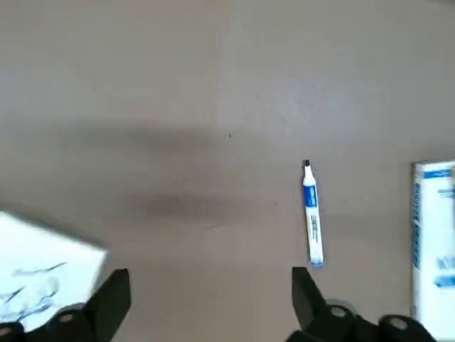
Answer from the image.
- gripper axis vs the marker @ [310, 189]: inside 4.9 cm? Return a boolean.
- false
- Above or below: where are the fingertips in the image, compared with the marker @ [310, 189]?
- below
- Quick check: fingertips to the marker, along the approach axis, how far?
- 18.5 cm
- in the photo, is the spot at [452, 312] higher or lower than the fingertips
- lower
